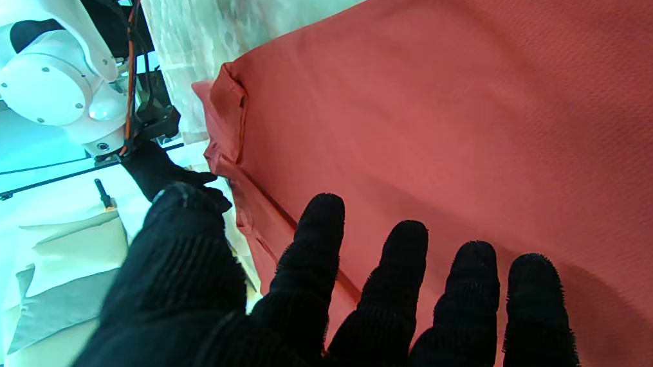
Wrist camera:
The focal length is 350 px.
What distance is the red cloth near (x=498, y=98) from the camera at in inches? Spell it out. Six inches
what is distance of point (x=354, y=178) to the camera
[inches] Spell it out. Ten inches
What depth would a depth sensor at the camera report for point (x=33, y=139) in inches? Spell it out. Seventy-eight inches
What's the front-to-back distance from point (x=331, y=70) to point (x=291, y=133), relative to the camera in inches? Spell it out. Three inches
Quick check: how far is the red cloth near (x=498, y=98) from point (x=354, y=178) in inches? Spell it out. Five inches
